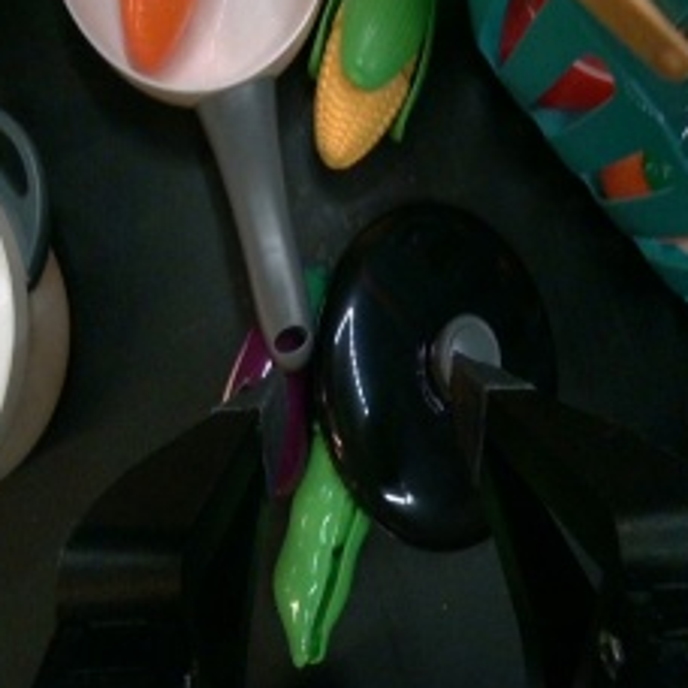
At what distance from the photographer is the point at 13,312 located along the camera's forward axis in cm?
14.4

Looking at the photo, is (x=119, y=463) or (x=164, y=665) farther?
(x=119, y=463)

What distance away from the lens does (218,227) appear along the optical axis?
0.680 feet

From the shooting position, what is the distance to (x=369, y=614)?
0.199m

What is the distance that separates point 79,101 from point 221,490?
186 mm

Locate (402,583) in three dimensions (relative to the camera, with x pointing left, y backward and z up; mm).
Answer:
(-25, -201, -76)

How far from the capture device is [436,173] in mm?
212

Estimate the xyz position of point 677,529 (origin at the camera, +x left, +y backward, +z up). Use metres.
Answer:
(-0.051, -0.072, -0.021)

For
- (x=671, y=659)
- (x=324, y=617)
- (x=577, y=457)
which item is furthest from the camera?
(x=324, y=617)

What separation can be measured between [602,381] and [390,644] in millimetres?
126

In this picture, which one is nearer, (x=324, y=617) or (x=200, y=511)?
(x=200, y=511)

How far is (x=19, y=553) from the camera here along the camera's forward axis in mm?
195

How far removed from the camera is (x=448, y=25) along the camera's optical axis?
0.215 meters

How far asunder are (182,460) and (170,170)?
0.481 ft

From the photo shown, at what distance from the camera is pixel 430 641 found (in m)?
0.200

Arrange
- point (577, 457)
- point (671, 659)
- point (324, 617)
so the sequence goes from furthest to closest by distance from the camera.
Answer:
point (324, 617) → point (577, 457) → point (671, 659)

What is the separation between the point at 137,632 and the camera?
7.1 centimetres

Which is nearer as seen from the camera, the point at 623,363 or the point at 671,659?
the point at 671,659

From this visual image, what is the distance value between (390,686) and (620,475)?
0.150 meters

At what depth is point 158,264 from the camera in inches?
8.09

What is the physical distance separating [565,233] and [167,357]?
0.597 ft

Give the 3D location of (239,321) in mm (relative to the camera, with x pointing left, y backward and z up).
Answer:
(45, -205, 7)

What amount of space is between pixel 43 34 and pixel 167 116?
2.50 inches
